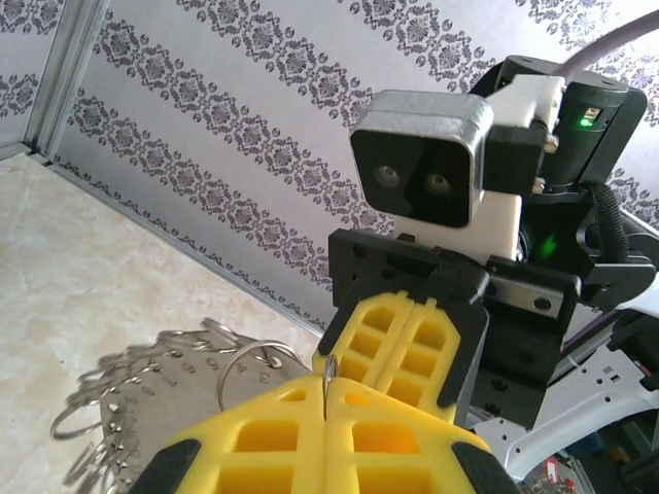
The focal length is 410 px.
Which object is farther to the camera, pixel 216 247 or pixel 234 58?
pixel 216 247

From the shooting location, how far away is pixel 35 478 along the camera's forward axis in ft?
1.109

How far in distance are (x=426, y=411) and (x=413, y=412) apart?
0.055 meters

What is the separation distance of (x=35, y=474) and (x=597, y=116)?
18.64 inches

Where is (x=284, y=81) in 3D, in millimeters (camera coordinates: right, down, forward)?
(-58, -257, 617)

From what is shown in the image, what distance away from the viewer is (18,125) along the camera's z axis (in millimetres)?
636

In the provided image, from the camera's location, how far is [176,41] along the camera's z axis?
606 mm

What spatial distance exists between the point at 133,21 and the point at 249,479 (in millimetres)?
712

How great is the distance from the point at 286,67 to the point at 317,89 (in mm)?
56

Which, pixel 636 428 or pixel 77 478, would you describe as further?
pixel 636 428

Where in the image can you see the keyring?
(222, 377)

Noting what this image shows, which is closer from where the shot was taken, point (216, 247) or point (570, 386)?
point (570, 386)

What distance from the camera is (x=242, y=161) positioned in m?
0.680

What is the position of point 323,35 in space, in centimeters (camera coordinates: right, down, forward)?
(0.2, -31.1, 58.3)

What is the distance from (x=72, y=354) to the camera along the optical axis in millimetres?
433

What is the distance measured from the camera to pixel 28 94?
61.5 cm

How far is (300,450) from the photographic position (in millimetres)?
63

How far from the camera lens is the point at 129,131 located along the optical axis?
0.677 metres
